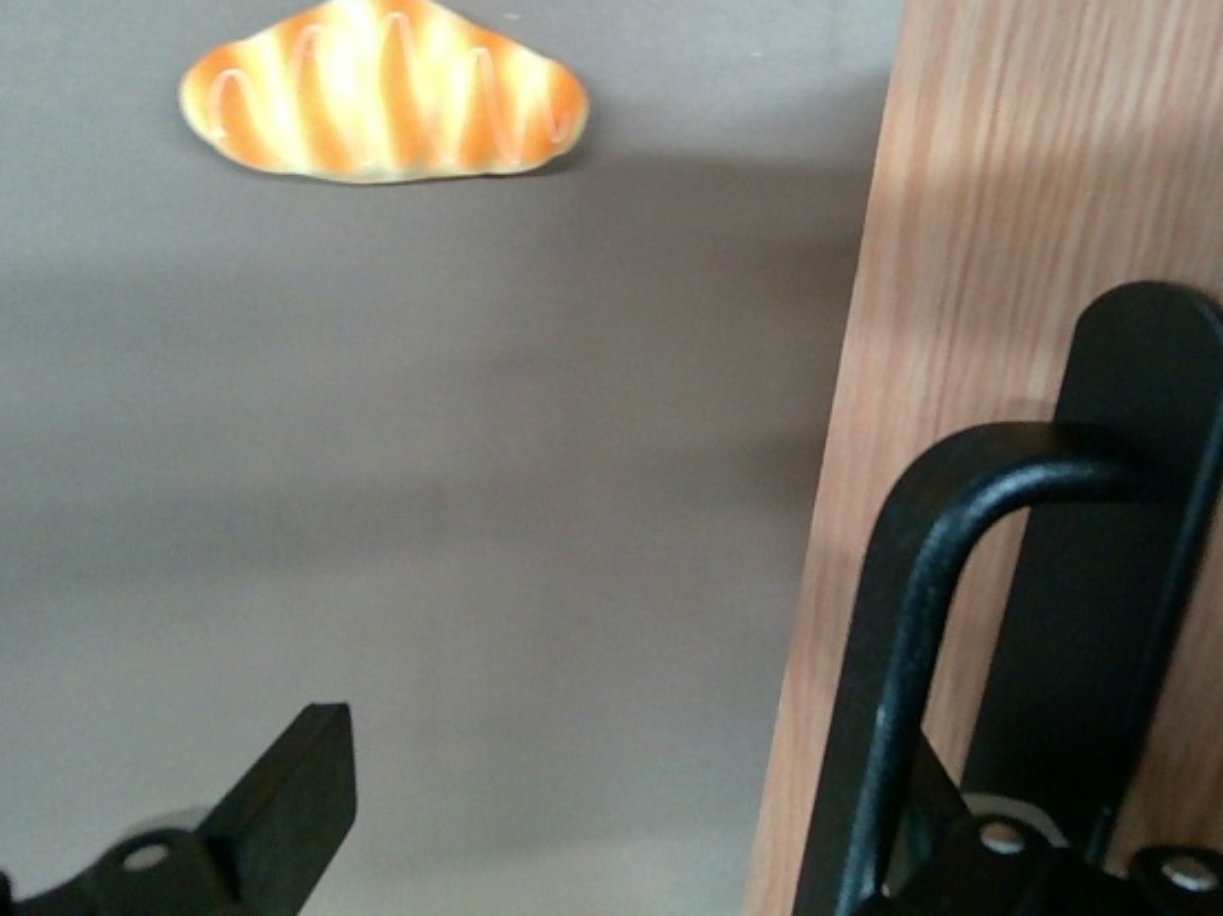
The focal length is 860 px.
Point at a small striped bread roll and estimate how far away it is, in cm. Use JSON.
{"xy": [374, 87], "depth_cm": 28.2}
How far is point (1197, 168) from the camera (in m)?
0.123
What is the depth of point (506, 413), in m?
0.360
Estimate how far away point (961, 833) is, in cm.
10.5
